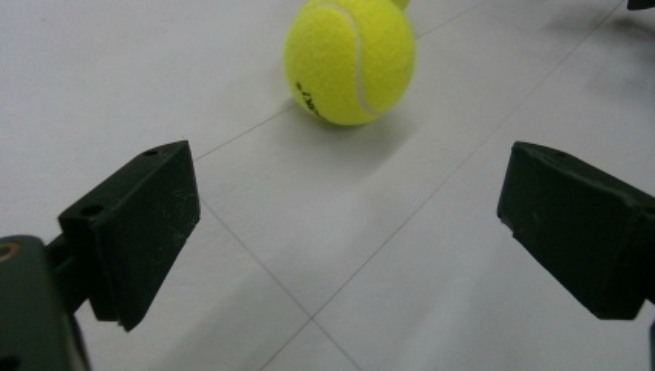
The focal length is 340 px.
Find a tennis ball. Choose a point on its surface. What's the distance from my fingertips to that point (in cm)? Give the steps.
Where the fingertips would meet: pixel (342, 171), depth ≈ 10.8 cm
Tennis ball: pixel (348, 48), depth ≈ 14.2 cm
Ahead = object depth - fingertip depth = 14.2 - 10.8 = 3.4 cm
Right of the fingertips ≈ 0.4 cm
Down from the fingertips ≈ -5.4 cm
Distance = √(ahead² + right² + down²) = √(3.4² + 0.4² + (-5.4)²) = 6.4 cm
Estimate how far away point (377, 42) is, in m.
0.143
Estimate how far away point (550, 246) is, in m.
0.077
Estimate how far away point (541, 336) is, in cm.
13.1
